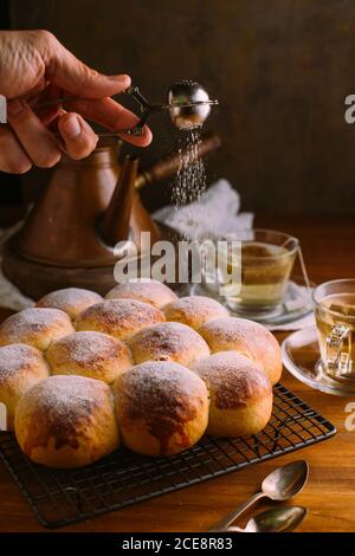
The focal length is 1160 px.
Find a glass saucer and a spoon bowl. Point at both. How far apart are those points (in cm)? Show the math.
Glass saucer: at (277, 317), depth ≈ 114.0 cm
Spoon bowl: at (275, 521), depth ≈ 82.8 cm
Gap in the image plane ≈ 13.7 cm
Depth gap = 114.0 - 82.8 = 31.2 cm
Total distance = sqrt(gap in the image plane^2 + depth gap^2) = sqrt(13.7^2 + 31.2^2) = 34.1 cm
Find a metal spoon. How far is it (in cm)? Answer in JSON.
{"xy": [272, 489], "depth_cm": 86.0}
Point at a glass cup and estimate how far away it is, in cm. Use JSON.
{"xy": [259, 272], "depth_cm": 114.6}
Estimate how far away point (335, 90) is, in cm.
142.1
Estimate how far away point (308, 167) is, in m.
1.473
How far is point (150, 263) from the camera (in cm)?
116.8
